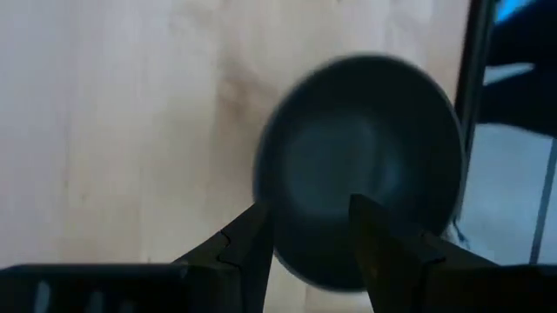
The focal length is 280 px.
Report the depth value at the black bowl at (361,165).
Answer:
245mm
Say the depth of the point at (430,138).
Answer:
220mm
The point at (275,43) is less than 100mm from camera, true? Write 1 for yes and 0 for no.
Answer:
0
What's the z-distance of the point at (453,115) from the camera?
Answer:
200mm
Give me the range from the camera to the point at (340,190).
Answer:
243mm
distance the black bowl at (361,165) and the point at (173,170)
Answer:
155mm
